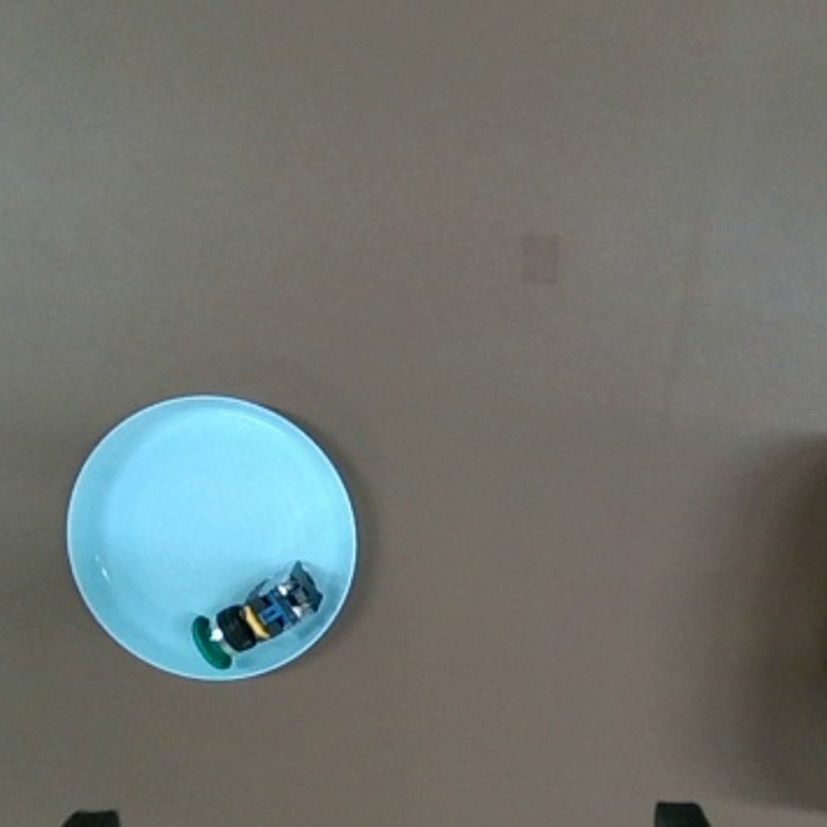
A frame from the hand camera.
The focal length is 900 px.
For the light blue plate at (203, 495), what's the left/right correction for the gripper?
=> 0.151 m left.
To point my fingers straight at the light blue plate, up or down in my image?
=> Up.
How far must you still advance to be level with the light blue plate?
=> 0.422 m.
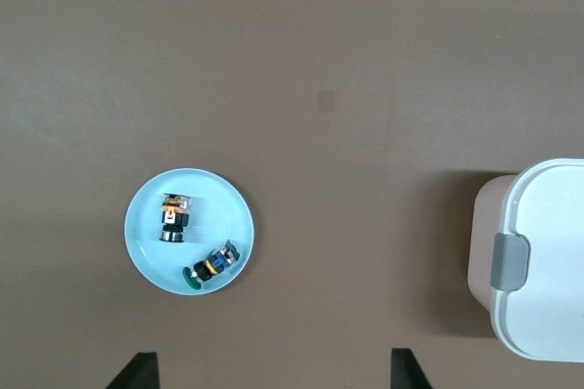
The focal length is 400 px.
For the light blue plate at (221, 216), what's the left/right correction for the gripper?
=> 0.109 m left.
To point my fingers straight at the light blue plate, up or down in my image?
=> Up.
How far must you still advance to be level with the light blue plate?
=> 0.419 m.
